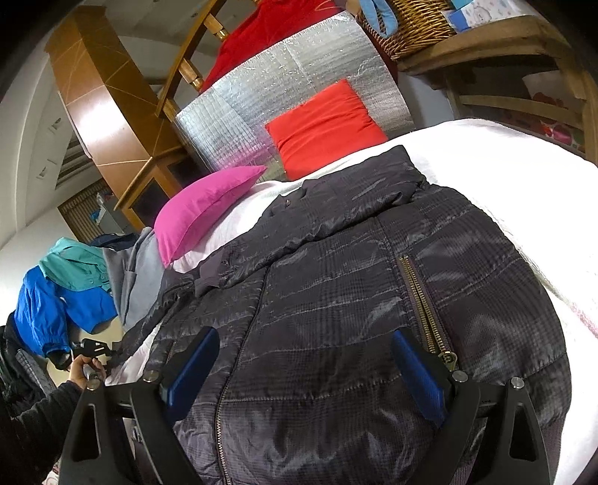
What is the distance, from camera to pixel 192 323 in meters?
0.32

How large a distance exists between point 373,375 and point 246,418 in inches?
3.67

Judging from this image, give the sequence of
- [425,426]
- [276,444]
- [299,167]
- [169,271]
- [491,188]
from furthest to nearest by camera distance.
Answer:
[299,167] > [169,271] > [491,188] > [276,444] > [425,426]

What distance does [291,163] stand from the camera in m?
0.78

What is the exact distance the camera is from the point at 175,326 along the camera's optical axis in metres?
0.34

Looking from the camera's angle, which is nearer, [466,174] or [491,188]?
[491,188]

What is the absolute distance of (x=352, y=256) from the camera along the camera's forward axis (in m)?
0.23

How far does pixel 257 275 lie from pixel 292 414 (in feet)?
0.72

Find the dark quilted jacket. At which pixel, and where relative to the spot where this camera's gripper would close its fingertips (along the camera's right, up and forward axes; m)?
(355,291), offset (0.044, 0.012, 0.062)

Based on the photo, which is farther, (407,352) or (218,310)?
(218,310)

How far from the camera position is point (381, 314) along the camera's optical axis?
0.523 ft

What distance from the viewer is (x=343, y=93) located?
2.299 feet

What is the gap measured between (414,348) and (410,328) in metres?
0.05

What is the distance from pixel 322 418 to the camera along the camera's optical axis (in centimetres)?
11.0

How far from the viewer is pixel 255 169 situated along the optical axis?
1.967 ft

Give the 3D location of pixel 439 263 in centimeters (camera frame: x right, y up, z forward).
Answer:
(10.8, -0.1, 15.8)

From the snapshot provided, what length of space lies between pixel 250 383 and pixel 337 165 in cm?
58.6

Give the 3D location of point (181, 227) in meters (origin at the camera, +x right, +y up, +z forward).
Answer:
(-0.324, 0.097, 0.551)
